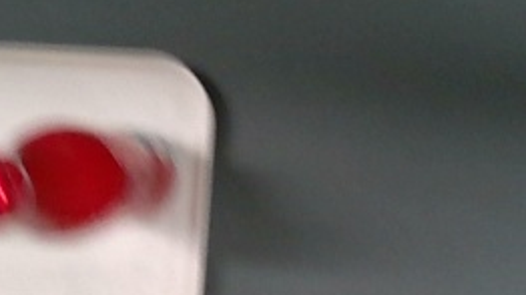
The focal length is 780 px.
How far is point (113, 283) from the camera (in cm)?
45.0
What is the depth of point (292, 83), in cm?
44.1
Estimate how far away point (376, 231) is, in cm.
43.8
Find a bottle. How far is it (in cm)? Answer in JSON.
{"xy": [55, 183], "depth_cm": 31.1}
